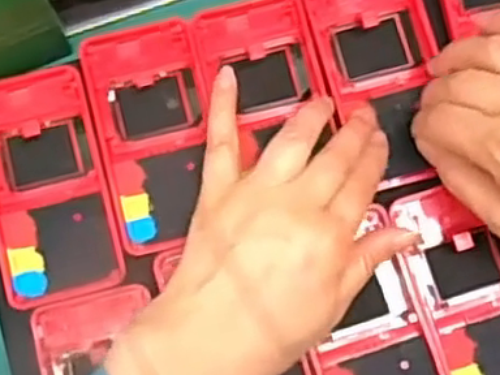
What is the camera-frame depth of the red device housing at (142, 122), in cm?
44.4
